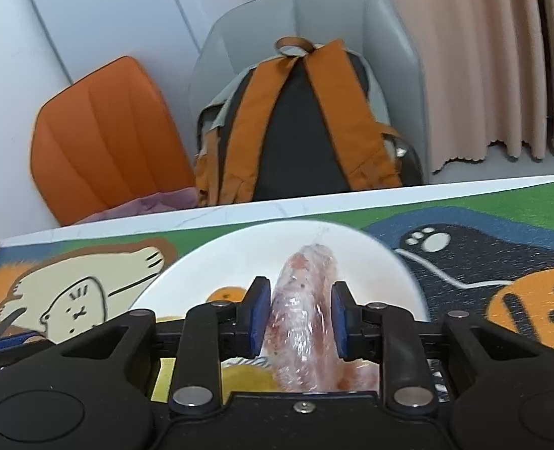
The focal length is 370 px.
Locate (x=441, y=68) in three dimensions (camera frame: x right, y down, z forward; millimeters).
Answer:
(582, -555, 1163)

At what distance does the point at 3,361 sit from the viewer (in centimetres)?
14.9

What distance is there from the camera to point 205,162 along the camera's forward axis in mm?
669

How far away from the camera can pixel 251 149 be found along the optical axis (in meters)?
0.58

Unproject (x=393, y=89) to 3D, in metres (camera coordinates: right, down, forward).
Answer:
(0.176, -0.206, 0.529)

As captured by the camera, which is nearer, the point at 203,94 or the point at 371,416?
the point at 371,416

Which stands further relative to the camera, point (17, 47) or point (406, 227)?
point (17, 47)

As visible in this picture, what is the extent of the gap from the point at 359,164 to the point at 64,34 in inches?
39.64

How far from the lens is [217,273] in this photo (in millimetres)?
276

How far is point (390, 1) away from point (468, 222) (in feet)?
1.46

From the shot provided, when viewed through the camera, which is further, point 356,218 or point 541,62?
point 541,62

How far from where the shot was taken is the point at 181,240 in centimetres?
38.2

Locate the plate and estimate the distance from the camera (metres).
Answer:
(213,269), 0.277 metres

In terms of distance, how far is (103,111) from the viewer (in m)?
0.95

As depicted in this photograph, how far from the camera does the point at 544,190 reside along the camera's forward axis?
9.66 inches

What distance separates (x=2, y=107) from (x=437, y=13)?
1408mm

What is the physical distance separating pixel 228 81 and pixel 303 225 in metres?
0.53

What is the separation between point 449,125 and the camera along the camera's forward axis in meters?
1.30
